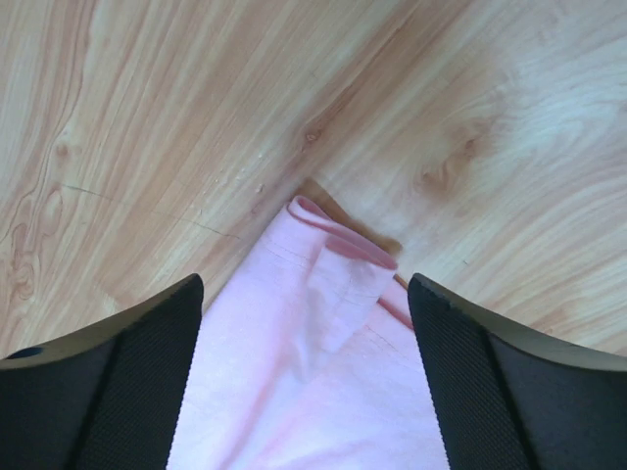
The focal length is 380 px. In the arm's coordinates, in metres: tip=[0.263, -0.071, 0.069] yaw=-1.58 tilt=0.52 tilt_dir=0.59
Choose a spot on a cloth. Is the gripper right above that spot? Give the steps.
Cloth: pixel (308, 379)
Where the gripper would land: (332, 242)
Gap right in the picture ~ -0.018 m
Gap up in the picture ~ -0.112 m
Picture right, in the arm's axes = (cos(yaw), sin(yaw)) = (cos(-1.58), sin(-1.58)) = (-0.009, -1.000)
Picture up, in the arm's axes = (-sin(yaw), cos(yaw)) = (1.000, -0.009)
Move = gap right * picture right + gap up * picture up = -0.018 * (-0.009, -1.000) + (-0.112) * (1.000, -0.009) = (-0.112, 0.019) m
Goal = tip + move = (0.263, -0.071) + (-0.112, 0.019) = (0.151, -0.052) m
Distance to move = sqrt((-0.112)**2 + 0.019**2) = 0.114 m
Lined up (within 0.02 m)? 0.114 >= 0.02, so no
